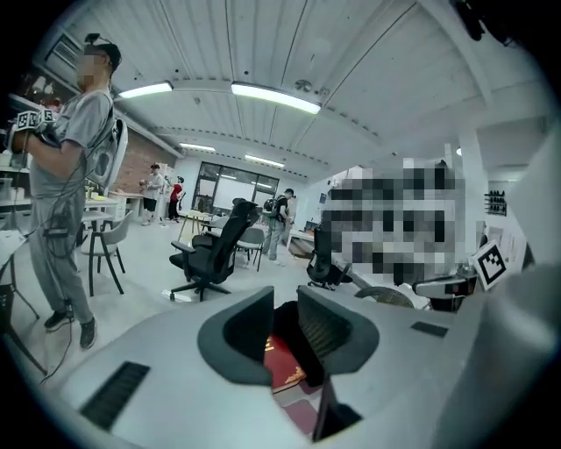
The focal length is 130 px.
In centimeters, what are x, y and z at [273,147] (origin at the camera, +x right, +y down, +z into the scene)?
(-28.1, -216.4, 351.7)

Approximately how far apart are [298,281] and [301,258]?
1392 mm

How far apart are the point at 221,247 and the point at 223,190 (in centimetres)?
433.4

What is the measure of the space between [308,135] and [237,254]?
3.084m

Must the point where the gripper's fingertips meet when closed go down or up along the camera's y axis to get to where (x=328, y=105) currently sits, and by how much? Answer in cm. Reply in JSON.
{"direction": "up", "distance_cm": 189.2}

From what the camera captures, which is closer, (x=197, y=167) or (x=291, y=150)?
(x=291, y=150)

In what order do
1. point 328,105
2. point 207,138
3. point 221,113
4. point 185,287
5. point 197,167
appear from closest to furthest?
point 185,287 < point 328,105 < point 221,113 < point 207,138 < point 197,167

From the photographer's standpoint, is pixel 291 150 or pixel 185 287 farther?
pixel 291 150

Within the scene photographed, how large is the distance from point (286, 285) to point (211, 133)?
169.55 inches

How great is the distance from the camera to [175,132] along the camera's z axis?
2859 mm

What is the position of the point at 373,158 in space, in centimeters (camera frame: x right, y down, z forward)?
(195.6, -139.7, 237.9)

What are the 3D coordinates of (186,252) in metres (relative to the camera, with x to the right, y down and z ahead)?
(-0.803, 0.245, 0.934)

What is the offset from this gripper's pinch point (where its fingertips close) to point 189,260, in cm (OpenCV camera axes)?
(-90.6, 30.6, 97.6)

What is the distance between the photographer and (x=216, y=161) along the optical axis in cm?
453.1

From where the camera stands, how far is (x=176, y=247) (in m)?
0.923

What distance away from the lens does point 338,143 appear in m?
2.582

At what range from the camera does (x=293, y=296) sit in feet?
5.647

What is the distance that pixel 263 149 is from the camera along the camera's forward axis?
349.4cm

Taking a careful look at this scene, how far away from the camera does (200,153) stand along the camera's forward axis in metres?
4.403

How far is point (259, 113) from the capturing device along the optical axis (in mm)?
2148

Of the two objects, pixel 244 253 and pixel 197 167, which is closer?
pixel 244 253

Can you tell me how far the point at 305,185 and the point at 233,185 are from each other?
2.817 meters

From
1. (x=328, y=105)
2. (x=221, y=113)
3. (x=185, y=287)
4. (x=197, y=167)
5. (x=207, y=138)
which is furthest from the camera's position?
(x=197, y=167)

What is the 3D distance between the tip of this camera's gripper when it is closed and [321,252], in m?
1.720

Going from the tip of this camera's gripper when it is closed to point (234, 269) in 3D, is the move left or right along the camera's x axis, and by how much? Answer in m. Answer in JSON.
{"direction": "left", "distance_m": 0.843}

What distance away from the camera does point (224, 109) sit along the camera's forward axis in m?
2.065

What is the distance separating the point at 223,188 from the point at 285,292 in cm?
437.2
